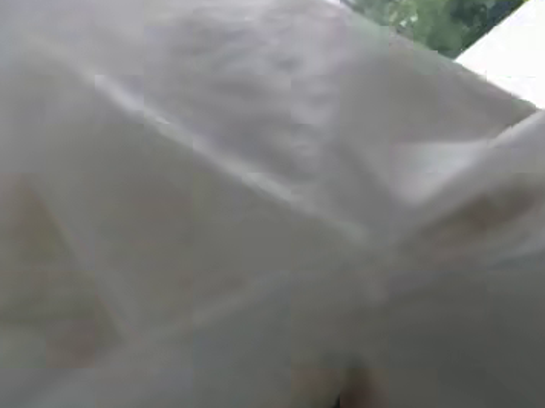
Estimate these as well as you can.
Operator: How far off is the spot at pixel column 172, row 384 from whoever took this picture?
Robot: 13.3 centimetres
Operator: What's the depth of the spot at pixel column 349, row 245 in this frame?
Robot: 14.3 centimetres
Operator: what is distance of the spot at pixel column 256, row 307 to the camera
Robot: 13.6 centimetres
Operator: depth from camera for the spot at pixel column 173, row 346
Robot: 13.5 centimetres
